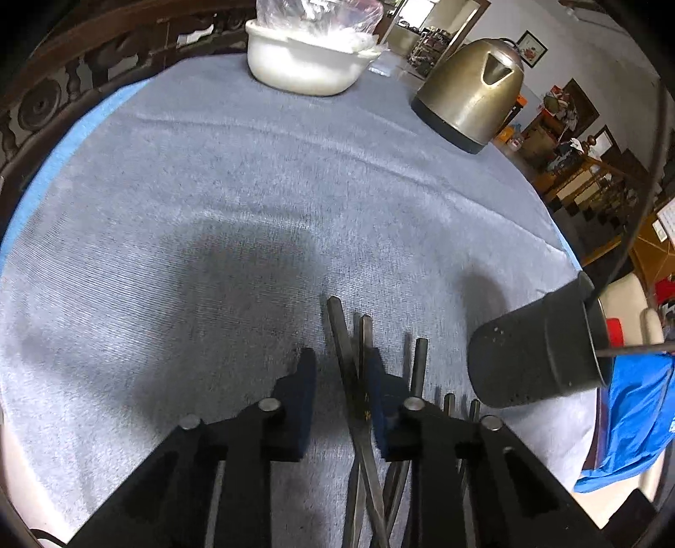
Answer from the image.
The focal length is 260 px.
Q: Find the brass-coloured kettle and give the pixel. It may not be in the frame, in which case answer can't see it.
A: (468,93)
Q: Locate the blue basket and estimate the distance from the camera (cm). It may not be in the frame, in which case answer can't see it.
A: can't see it
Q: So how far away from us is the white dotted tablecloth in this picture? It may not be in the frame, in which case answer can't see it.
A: can't see it
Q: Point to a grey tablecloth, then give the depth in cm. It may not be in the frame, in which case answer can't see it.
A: (211,190), 15.3 cm
